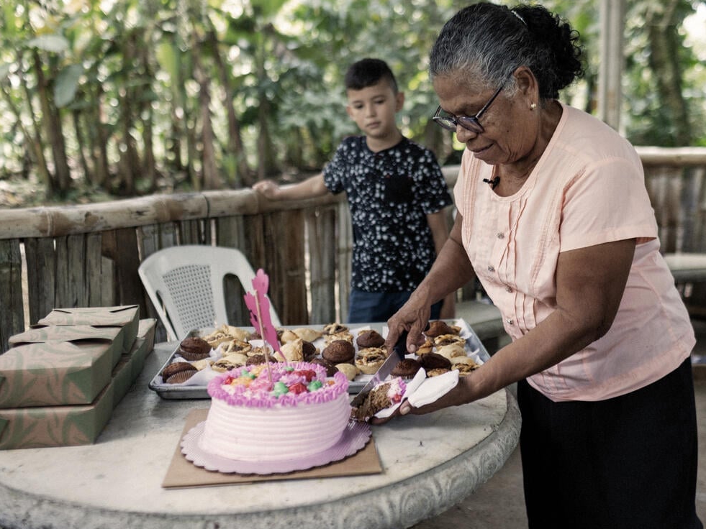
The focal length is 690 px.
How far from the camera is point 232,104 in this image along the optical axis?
545cm

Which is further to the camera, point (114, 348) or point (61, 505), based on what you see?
point (114, 348)

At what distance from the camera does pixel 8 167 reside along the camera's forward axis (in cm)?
555

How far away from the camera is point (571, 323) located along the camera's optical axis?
4.30ft

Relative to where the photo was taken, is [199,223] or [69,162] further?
[69,162]

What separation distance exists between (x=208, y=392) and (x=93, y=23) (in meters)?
4.36

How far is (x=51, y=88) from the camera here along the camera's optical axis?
4.91m

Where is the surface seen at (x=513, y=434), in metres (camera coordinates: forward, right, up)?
(1.46, 0.34, -0.36)

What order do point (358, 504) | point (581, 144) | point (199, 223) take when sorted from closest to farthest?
point (358, 504), point (581, 144), point (199, 223)

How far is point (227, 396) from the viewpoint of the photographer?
127 centimetres

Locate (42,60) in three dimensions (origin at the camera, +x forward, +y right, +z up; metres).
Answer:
(4.85, -2.12, 1.39)

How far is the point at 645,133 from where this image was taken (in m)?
7.61

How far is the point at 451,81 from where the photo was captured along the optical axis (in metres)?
1.37

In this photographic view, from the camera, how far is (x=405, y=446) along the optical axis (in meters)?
1.34

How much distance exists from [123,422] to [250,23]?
4606 millimetres

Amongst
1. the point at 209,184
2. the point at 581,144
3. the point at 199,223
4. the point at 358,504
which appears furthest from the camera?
the point at 209,184

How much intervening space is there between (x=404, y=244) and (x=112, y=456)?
1.76 meters

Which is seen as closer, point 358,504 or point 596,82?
point 358,504

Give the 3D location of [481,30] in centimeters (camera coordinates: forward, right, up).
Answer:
(133, 25, 45)

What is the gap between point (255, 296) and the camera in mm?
1344

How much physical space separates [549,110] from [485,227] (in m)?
0.29

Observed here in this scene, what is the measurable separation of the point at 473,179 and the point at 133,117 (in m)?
4.23

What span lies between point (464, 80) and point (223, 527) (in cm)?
91
